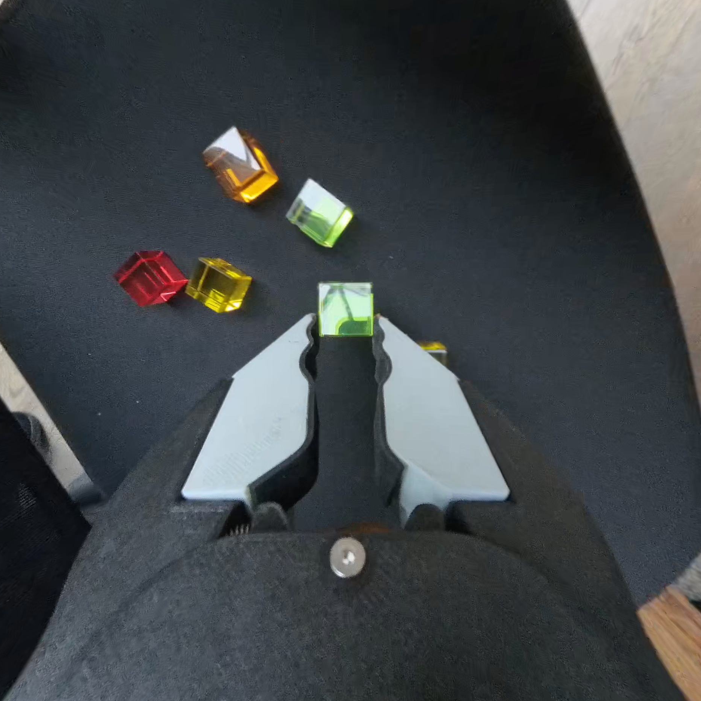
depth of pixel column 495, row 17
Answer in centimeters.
Roughly 15.5 cm.
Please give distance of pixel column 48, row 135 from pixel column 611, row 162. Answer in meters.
About 0.330 m.
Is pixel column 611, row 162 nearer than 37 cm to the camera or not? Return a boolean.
true
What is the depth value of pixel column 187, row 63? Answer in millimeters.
Around 165 mm.
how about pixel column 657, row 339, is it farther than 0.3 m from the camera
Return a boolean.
false
